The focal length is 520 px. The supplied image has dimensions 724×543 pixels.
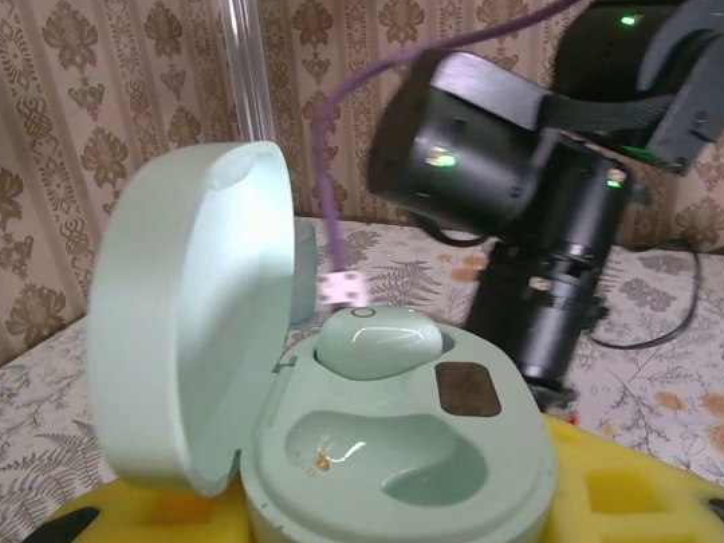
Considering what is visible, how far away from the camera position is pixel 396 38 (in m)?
0.735

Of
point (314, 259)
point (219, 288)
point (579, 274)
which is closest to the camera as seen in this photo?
point (219, 288)

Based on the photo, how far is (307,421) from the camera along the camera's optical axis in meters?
0.069

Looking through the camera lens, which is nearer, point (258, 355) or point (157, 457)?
point (157, 457)

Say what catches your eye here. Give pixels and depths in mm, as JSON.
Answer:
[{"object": "open mint charging case", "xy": [400, 468], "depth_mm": 66}]

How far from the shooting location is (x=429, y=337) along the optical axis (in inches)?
3.40

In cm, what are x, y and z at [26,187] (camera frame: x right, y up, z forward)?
(-34.9, 8.8, 55.6)

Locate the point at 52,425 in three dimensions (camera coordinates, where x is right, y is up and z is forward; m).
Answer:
(-0.259, -0.129, 0.454)

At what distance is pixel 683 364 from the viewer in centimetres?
45.6

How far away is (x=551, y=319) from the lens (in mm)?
231

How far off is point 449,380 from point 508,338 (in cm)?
16.9

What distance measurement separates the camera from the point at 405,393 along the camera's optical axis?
0.074 m

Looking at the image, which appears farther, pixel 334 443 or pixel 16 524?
pixel 16 524

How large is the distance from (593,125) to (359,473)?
0.191 meters

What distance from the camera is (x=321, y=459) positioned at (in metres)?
0.066

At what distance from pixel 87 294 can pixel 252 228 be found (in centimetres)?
63.0

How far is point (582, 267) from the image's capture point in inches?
9.12

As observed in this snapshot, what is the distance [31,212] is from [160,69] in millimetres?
258
